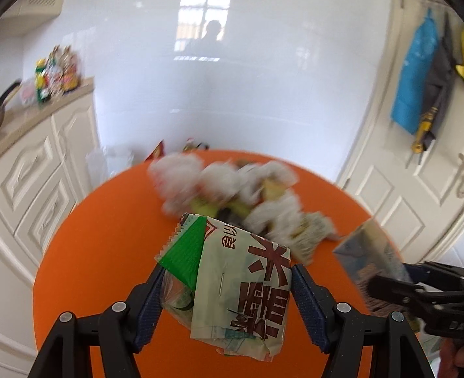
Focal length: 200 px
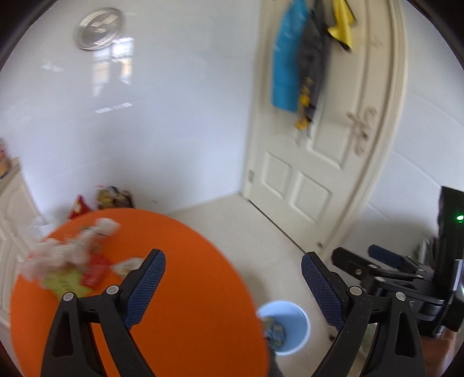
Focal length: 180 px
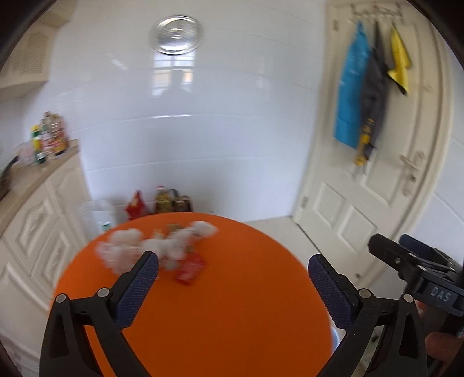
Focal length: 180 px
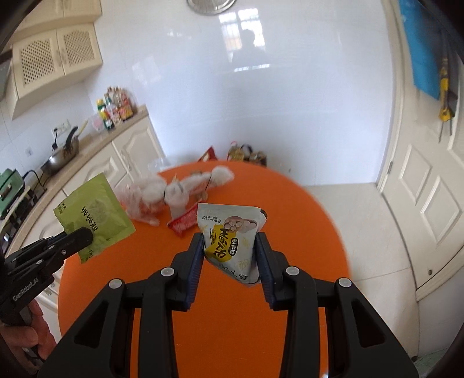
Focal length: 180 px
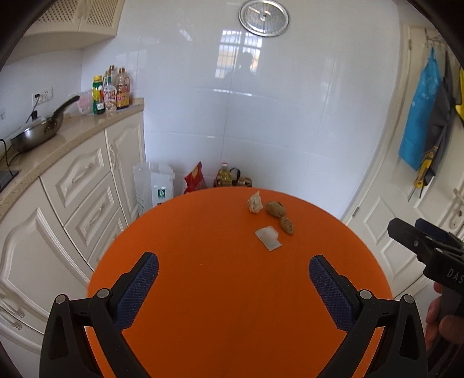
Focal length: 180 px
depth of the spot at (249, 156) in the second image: 137 centimeters
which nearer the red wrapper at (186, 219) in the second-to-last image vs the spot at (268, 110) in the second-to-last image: the red wrapper at (186, 219) in the second-to-last image
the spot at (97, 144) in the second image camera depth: 79 centimeters
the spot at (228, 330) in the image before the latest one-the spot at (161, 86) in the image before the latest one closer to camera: the spot at (228, 330) in the image before the latest one
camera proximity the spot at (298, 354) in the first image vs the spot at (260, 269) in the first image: the spot at (260, 269) in the first image
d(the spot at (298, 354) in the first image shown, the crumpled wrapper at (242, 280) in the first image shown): 15 centimeters
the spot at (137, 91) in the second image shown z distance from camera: 73 centimeters
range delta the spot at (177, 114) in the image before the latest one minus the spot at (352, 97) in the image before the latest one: 32 centimeters
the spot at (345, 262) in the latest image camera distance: 35 centimeters
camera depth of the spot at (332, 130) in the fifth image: 105 centimeters
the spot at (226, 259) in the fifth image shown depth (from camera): 36 centimeters
